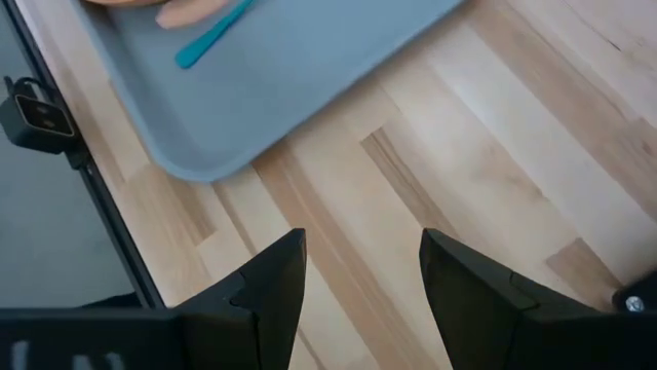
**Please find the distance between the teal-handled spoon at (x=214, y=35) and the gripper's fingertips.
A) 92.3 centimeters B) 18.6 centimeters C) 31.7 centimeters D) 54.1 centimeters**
C)

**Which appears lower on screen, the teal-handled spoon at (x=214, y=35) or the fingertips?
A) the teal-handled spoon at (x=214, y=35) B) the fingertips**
B)

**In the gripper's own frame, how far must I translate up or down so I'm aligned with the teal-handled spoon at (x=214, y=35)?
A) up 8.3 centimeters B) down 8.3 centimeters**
A)

